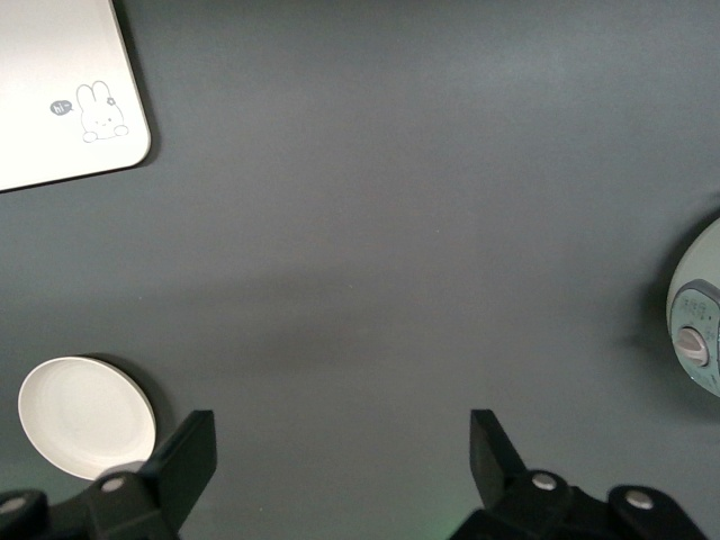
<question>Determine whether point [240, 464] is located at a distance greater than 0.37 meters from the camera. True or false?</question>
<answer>true</answer>
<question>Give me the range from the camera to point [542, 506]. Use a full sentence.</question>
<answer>The camera sees point [542, 506] at a depth of 0.096 meters.</answer>
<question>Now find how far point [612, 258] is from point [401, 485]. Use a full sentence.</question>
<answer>The Euclidean distance from point [401, 485] to point [612, 258] measures 0.417 meters.</answer>
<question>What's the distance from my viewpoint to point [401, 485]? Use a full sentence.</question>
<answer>Seen from the camera, point [401, 485] lies at a depth of 0.622 meters.</answer>
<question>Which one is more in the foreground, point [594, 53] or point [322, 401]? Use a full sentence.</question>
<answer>Of point [594, 53] and point [322, 401], the lower depth value goes to point [594, 53].</answer>
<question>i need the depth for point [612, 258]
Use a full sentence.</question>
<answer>Point [612, 258] is at a depth of 0.506 meters.</answer>
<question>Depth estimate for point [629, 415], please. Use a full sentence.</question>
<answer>Point [629, 415] is at a depth of 0.561 meters.</answer>
